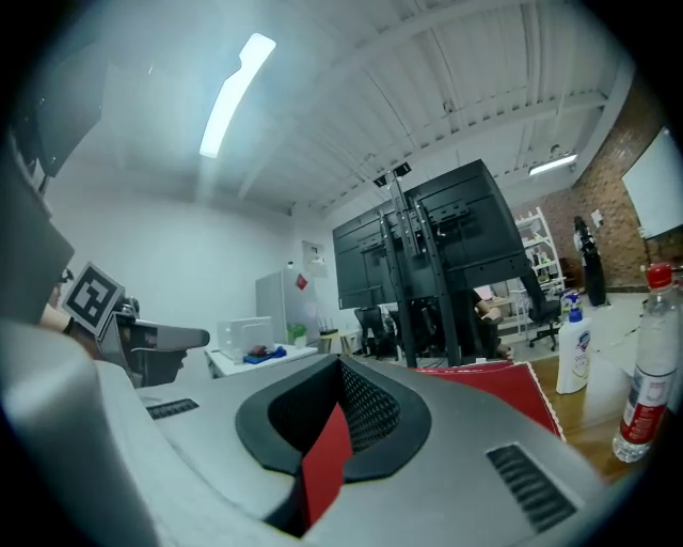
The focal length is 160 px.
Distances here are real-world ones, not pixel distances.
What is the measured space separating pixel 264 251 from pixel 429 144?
117.53 inches

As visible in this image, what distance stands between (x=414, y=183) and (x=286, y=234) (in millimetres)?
2597

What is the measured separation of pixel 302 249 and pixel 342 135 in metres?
1.80

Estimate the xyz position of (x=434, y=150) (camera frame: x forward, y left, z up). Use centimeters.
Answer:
(181.0, -139.8, 180.5)

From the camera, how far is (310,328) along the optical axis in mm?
1851

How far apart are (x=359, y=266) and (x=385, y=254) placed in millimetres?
236

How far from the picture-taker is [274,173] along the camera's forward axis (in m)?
2.13

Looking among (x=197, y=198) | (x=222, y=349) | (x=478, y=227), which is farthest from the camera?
(x=197, y=198)

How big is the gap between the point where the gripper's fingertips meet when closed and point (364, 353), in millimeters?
3714

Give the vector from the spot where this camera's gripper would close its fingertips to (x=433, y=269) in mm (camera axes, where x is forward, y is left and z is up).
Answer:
(621, -473, 70)

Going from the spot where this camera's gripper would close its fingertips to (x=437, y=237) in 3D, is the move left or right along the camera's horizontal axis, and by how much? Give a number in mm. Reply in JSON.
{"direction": "right", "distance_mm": 533}

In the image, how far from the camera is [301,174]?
7.435 feet

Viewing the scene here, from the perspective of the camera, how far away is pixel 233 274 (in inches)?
72.93

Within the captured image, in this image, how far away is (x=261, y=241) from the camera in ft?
7.45

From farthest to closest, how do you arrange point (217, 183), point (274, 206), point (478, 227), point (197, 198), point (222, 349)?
point (274, 206) → point (217, 183) → point (197, 198) → point (222, 349) → point (478, 227)

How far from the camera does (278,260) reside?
2388mm

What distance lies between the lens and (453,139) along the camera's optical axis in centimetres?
162.0

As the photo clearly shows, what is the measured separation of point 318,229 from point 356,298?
2.28 metres

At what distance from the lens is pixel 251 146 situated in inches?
62.38

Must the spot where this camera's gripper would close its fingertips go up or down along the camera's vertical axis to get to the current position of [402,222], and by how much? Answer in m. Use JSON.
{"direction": "up", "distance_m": 0.353}

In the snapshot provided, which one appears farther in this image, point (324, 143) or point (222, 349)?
point (324, 143)

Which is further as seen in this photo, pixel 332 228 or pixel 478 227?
pixel 332 228

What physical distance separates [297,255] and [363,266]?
170.1cm

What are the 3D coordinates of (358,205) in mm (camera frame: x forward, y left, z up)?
(3311, -402, 1464)

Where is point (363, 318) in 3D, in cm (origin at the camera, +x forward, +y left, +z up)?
(292.0, -44.7, -85.4)

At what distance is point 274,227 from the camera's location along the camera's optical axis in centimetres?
251.5

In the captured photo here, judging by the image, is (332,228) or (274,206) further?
(332,228)
